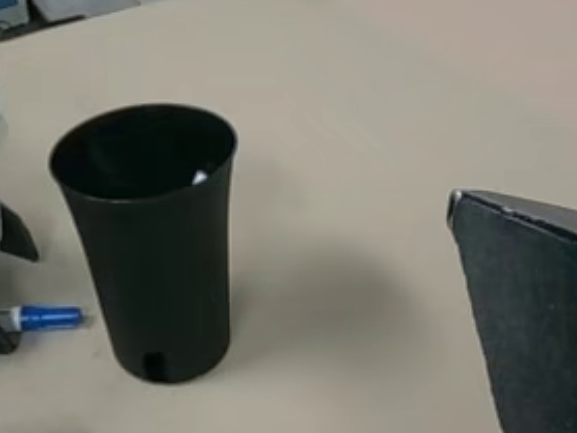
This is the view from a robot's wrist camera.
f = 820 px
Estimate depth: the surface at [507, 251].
9.6 cm
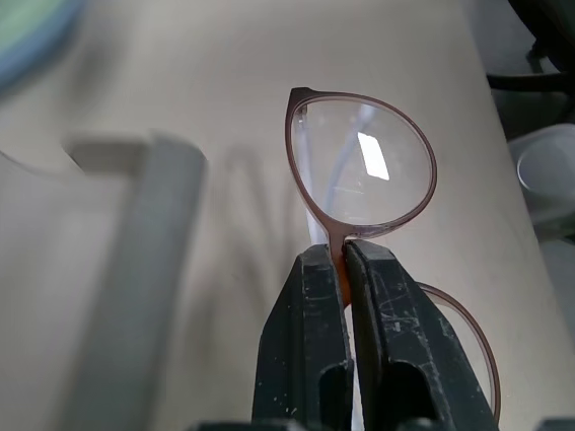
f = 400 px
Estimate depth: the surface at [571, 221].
33.3 cm
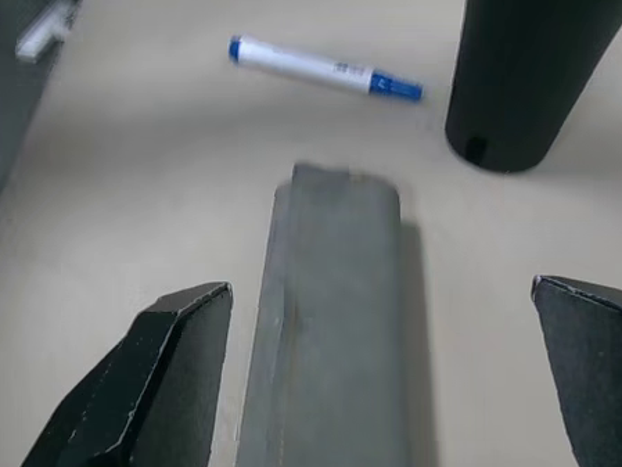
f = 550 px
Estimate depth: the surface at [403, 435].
17.9 cm
